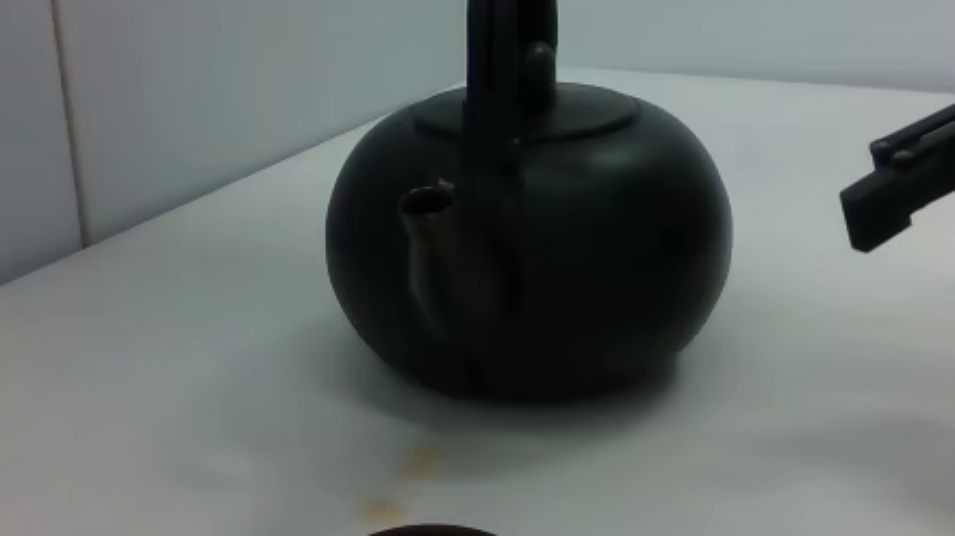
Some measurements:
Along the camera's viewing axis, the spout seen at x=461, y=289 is 38 cm out.
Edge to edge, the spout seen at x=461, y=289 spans 3 cm.
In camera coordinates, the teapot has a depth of 37 cm.
